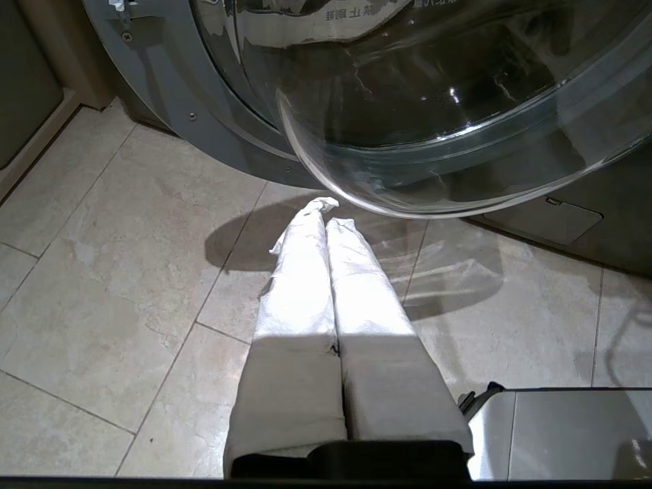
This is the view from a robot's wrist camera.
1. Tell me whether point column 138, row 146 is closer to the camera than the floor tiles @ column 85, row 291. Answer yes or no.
No
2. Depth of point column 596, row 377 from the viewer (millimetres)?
783 millimetres
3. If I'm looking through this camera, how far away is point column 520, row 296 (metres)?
0.847 metres
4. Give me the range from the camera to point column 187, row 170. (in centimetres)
95.9 centimetres
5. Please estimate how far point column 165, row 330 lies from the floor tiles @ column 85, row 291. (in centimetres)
18.6 centimetres
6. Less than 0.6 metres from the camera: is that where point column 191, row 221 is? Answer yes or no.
No
